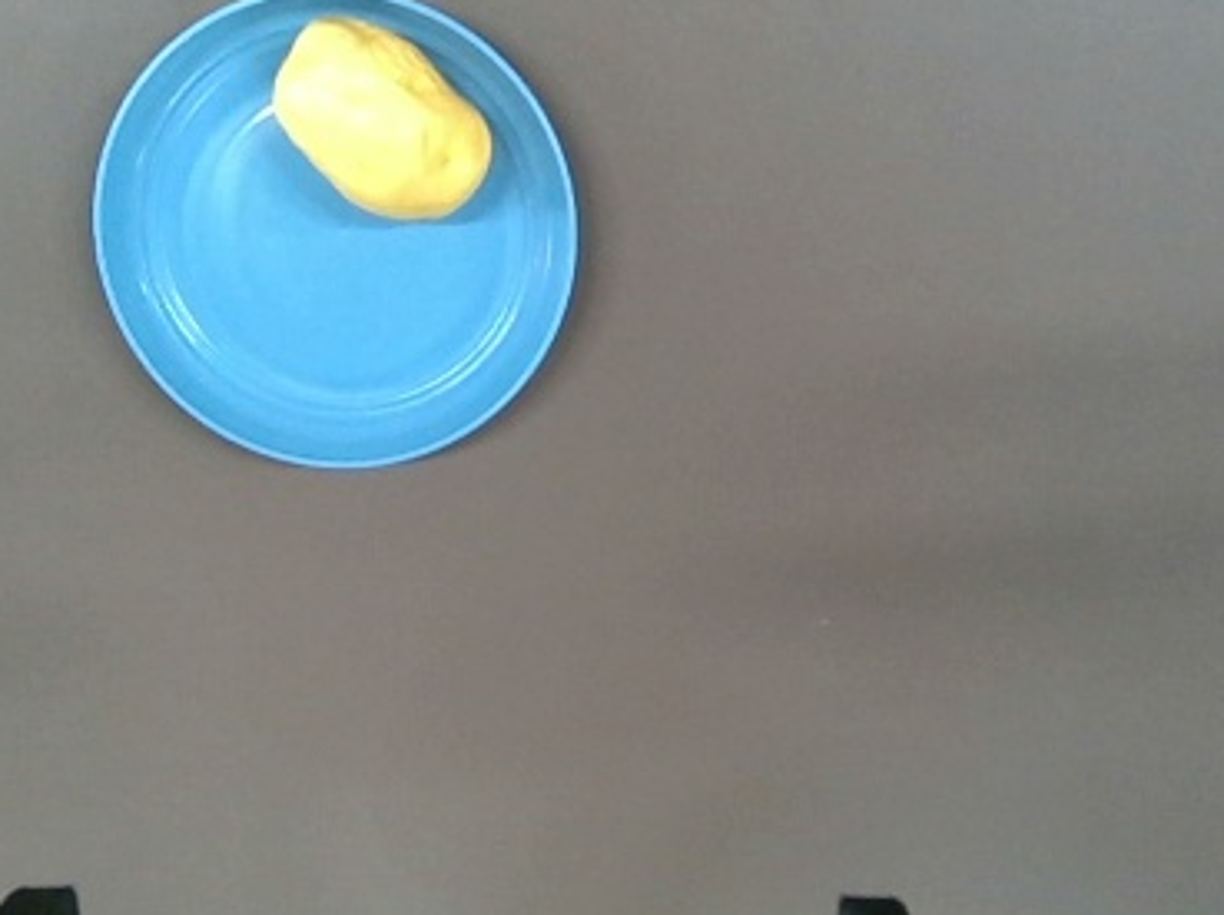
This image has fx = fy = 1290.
If this photo were cut into a left photo and a right photo, which one, right or left, would the blue plate at <336, 336> mostly fit into? left
If the image were flipped top to bottom before planning, on which side, right or left, would the blue plate at <336, 336> appear? left
